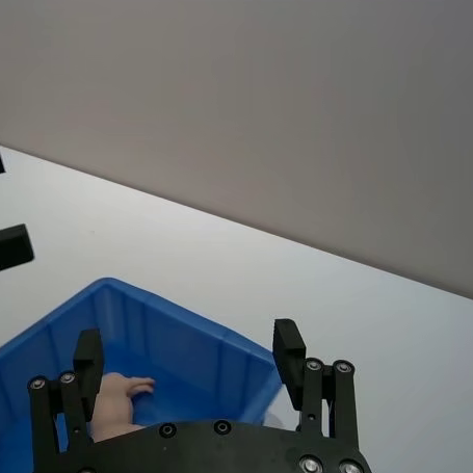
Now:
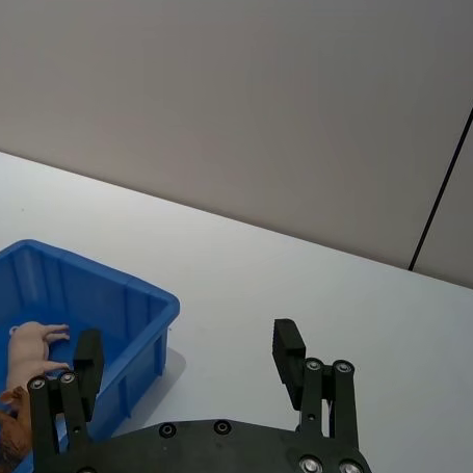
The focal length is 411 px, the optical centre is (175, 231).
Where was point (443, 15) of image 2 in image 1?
out of view
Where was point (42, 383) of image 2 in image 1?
on the gripper
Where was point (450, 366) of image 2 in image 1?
out of view
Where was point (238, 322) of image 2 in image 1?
hidden
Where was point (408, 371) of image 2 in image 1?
out of view
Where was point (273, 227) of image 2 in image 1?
[367, 260]
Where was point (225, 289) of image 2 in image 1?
[320, 336]
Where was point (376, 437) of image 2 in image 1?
out of view
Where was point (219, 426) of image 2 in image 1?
on the gripper
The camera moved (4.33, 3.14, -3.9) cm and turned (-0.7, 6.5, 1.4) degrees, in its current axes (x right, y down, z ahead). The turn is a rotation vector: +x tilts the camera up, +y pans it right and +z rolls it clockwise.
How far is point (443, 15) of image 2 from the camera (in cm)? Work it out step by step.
In image 1: out of view, so can't triangulate
Depth by eye ≈ 37.9 cm
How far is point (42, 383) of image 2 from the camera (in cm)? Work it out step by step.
In image 1: it moves with the camera, so can't triangulate
Depth by eye ≈ 14.5 cm
